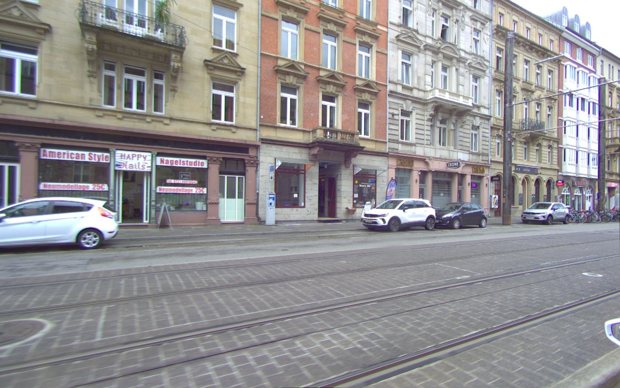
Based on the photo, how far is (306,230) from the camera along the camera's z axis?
1436 cm

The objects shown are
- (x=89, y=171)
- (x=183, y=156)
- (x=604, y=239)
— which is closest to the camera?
(x=604, y=239)

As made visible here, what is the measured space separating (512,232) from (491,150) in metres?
15.4

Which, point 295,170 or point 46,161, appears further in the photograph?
point 295,170

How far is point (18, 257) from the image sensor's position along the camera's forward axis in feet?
24.4

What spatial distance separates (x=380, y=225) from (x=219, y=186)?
817 cm

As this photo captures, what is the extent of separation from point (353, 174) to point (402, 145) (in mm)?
4049

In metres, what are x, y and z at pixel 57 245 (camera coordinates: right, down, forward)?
(-7.61, 1.40, 9.50)

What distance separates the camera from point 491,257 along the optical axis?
7427 millimetres

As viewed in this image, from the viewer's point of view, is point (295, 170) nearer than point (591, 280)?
No

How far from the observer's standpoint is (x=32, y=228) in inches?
337

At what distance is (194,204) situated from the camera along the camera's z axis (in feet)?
50.5

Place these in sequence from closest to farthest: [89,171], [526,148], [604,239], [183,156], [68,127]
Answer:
1. [604,239]
2. [68,127]
3. [183,156]
4. [89,171]
5. [526,148]

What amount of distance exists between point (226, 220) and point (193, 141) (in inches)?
154

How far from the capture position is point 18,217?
27.6ft

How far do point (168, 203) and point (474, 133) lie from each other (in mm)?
24066

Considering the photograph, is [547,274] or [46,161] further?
[46,161]

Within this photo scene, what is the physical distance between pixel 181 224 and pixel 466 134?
22.2m

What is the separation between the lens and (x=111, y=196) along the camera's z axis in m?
13.6

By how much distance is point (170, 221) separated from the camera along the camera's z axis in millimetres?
14657

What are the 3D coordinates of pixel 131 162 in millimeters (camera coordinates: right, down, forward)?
(-7860, -1407, 13825)

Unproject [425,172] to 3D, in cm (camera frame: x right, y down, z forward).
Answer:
(834, -167, 2338)

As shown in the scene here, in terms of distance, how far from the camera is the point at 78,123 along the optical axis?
41.7 ft
